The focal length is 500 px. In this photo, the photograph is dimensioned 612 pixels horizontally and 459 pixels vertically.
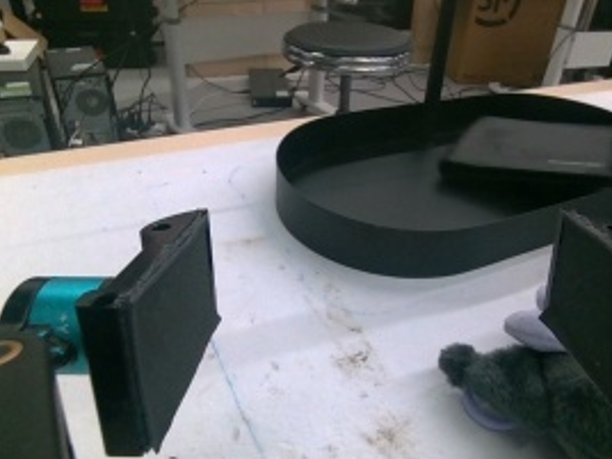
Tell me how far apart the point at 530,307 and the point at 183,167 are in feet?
0.794

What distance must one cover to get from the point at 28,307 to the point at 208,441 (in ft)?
0.394

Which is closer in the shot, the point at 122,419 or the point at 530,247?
the point at 122,419

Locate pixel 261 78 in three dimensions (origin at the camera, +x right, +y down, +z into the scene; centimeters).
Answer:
(-20.1, -69.5, 231.8)

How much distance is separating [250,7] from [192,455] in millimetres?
1992

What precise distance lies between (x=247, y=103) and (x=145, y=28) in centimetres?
71.9

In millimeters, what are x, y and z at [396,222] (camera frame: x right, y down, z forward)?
(56, -4, 302)

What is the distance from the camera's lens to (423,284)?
0.255m

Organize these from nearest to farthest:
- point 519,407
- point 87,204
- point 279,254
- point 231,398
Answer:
point 519,407 → point 231,398 → point 279,254 → point 87,204

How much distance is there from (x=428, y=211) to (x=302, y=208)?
9.2cm

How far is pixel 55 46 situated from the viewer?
249.4 centimetres

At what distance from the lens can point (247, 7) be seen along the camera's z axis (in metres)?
1.928

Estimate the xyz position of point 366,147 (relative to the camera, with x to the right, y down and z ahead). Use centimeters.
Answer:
(4.7, -6.2, 37.6)

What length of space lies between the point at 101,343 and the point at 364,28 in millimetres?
1328

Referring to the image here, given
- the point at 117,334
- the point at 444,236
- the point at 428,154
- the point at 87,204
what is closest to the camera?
the point at 117,334

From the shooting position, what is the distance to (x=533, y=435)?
0.182 metres

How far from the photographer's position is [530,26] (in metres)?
2.439

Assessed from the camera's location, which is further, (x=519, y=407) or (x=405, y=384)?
(x=405, y=384)

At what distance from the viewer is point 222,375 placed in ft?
0.674

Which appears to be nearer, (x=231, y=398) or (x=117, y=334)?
(x=117, y=334)

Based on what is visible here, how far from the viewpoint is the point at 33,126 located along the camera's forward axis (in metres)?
1.300

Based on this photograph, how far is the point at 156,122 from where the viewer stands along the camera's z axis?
1954 mm

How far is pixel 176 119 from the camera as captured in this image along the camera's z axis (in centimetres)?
183.9
